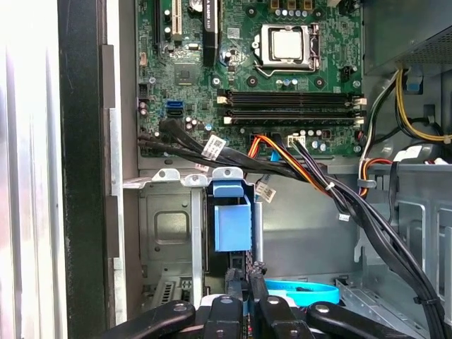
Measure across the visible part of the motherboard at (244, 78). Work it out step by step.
True span ≈ 24.6 cm
Edge pixels: (137, 78), (361, 78)
Span in the image = 361 - 137 = 224 px
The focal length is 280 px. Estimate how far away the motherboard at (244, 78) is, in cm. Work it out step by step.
Distance from the camera = focal length * true span / span in the image = 280 * 24.6 / 224 = 30.8 cm
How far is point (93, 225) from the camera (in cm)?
13.5
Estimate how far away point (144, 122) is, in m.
0.29
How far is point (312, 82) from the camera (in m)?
0.31
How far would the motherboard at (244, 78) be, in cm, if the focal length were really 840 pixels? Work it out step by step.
Distance from the camera = focal length * true span / span in the image = 840 * 24.6 / 224 = 92.2 cm
